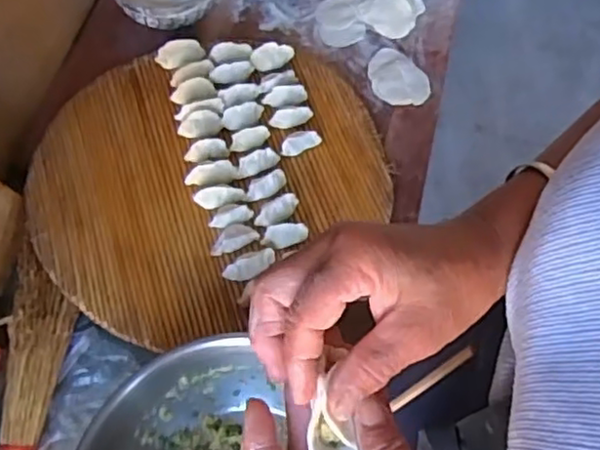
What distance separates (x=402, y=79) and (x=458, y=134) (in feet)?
2.299

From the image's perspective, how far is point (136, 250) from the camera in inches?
28.01

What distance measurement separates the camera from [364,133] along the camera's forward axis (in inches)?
30.86

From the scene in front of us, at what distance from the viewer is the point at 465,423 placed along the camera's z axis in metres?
0.424

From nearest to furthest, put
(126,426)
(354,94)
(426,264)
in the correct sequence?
1. (426,264)
2. (126,426)
3. (354,94)

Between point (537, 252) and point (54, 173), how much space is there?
2.014ft

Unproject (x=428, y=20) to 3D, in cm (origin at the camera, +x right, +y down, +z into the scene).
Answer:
(17.3, -27.6, 87.1)

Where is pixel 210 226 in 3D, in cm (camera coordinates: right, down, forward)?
(-9.8, 0.2, 72.0)

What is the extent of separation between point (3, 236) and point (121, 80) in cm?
23.3

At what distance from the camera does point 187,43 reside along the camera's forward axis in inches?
31.83

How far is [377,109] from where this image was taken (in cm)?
80.7

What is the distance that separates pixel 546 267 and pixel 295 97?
56.2cm

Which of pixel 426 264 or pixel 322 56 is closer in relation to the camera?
pixel 426 264

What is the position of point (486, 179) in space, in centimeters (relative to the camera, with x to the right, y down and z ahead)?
(41.5, -10.2, 145.2)

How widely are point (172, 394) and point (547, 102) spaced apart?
1.226 meters

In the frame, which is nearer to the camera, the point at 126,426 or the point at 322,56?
the point at 126,426

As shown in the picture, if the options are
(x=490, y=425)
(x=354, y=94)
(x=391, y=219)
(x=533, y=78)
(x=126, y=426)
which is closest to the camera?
(x=490, y=425)

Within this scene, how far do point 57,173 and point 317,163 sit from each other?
297 mm

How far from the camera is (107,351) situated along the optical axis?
67.9 cm

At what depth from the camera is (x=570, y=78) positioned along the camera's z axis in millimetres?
1622

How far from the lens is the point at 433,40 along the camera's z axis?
858 mm

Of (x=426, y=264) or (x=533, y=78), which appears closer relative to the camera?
(x=426, y=264)

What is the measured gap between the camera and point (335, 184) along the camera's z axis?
0.750 metres
